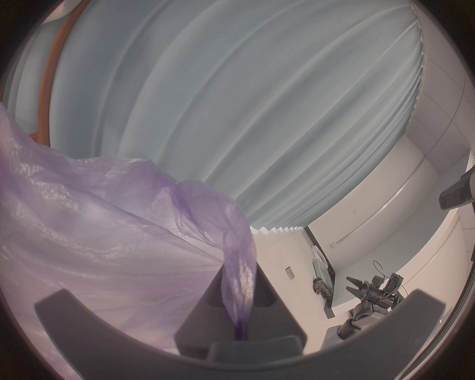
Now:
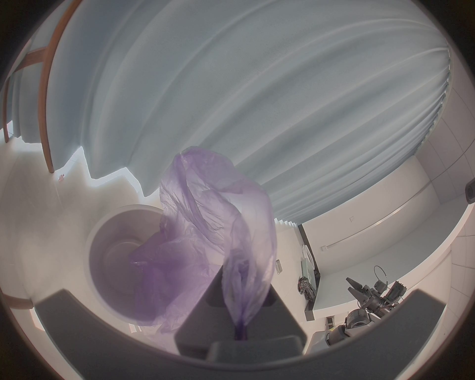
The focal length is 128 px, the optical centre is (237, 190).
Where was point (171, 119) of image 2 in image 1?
[173, 177]
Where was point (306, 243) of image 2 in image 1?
[316, 244]
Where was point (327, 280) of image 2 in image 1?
[341, 276]
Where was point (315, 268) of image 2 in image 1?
[329, 266]
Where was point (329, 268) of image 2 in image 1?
[341, 264]
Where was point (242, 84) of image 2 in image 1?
[227, 148]
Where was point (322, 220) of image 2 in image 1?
[326, 218]
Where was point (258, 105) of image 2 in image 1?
[243, 149]
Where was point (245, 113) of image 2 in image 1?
[233, 157]
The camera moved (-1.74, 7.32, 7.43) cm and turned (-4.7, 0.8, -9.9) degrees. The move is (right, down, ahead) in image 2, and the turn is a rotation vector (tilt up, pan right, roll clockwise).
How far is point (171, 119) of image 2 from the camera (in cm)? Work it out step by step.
Same point in image 1: (173, 177)
Lens distortion: too large to triangulate
Depth ~ 25.8 cm
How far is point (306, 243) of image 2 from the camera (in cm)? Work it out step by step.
Same point in image 1: (316, 244)
Lens distortion: too large to triangulate
Depth ~ 194.2 cm
